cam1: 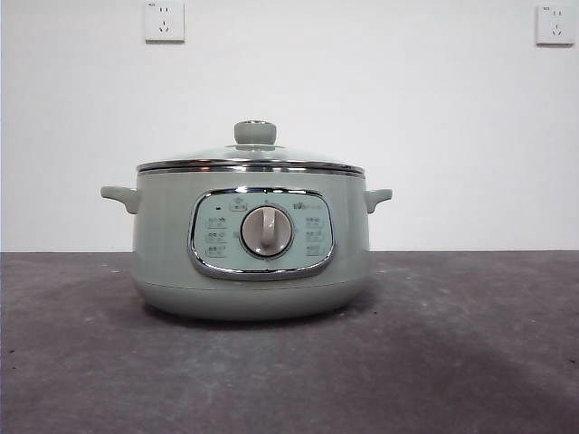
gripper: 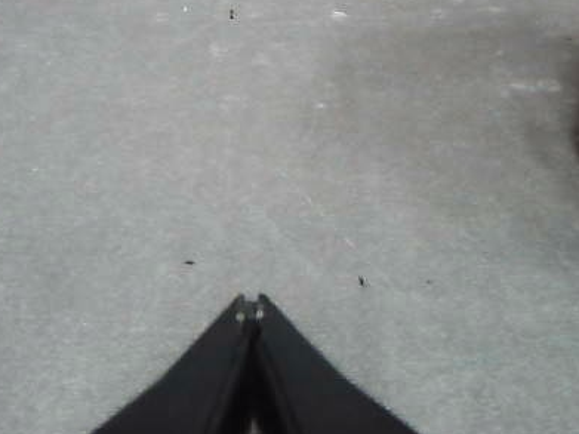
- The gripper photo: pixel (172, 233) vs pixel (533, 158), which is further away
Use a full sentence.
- Between pixel (172, 233) and pixel (533, 158), the object deeper in the scene is pixel (533, 158).
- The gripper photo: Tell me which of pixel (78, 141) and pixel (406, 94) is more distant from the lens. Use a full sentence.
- Of the two, pixel (78, 141) and pixel (406, 94), the farther is pixel (406, 94).
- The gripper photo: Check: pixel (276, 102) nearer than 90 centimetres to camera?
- Yep
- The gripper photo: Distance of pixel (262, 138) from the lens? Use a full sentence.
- Relative to the camera, pixel (262, 138) sits at a depth of 35 centimetres.
